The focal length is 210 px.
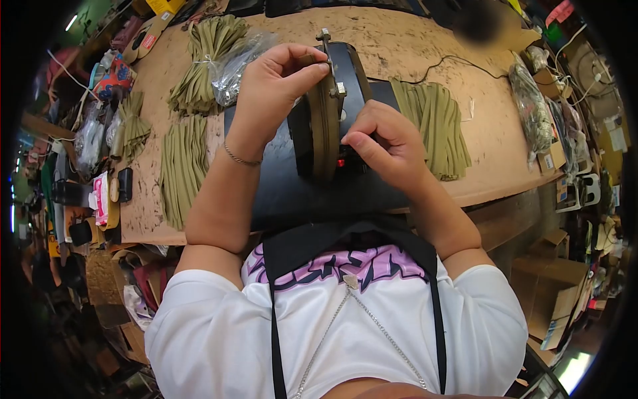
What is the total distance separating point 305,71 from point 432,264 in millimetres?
273

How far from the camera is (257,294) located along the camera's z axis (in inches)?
7.74

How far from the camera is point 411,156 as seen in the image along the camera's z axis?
0.655 ft

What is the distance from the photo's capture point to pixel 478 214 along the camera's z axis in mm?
649

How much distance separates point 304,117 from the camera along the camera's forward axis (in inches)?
9.95

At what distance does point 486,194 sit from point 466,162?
124 millimetres

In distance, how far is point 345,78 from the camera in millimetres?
259

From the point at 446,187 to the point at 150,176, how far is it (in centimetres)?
79.1

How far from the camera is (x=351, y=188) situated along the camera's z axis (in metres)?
0.39

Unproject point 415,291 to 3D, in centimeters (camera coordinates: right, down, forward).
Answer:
(10.4, 10.7, 19.9)

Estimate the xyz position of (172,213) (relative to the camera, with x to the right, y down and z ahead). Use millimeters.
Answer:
(-382, 42, 407)

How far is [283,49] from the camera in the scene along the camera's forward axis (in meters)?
0.17

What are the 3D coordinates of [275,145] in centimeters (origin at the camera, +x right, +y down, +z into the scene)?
(-10.2, -10.7, 40.7)

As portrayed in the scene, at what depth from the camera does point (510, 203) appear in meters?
0.64

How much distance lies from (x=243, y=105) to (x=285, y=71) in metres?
0.07

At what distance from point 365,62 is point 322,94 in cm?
34.9

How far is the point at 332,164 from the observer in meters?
0.28
